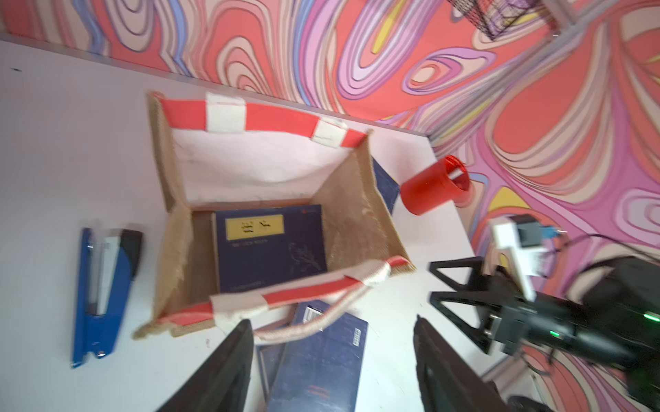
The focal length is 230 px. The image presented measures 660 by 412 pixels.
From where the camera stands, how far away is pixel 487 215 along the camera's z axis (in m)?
0.79

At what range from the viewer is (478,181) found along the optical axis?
0.81m

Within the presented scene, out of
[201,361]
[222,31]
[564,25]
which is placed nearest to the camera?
[201,361]

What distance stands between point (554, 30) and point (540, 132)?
251mm

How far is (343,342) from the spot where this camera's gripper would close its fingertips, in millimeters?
372

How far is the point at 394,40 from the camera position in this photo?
56.3 centimetres

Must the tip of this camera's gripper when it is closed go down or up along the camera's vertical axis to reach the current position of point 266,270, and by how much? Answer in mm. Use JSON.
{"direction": "down", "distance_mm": 53}

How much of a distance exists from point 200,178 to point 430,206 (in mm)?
573

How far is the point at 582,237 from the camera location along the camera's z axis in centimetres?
59.6

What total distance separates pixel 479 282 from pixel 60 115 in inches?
27.15

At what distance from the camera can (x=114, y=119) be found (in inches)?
15.43

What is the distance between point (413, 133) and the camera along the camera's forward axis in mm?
903

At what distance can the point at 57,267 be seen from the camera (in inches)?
11.50

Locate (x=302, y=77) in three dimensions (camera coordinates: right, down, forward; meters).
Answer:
(-0.073, -0.300, 0.594)

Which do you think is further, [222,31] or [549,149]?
[549,149]

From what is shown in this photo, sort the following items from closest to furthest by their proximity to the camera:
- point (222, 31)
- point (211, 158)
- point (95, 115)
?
1. point (211, 158)
2. point (95, 115)
3. point (222, 31)

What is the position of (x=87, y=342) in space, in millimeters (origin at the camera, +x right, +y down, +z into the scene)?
(-278, 150, 263)

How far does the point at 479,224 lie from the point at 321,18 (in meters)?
0.77

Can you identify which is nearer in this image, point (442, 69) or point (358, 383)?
point (358, 383)

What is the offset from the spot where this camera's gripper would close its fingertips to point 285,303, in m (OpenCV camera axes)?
(-0.036, 0.025, 0.088)

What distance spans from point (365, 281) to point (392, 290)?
0.35 metres

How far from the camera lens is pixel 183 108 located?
0.21 meters

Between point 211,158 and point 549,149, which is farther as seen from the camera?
point 549,149

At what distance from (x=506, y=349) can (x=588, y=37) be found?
2.582 feet

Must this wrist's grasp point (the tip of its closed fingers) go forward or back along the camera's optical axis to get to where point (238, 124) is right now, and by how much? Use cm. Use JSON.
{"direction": "forward", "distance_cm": 15.5}

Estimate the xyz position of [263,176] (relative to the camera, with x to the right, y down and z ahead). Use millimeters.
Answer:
(-102, -36, 348)

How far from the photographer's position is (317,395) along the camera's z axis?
365 mm
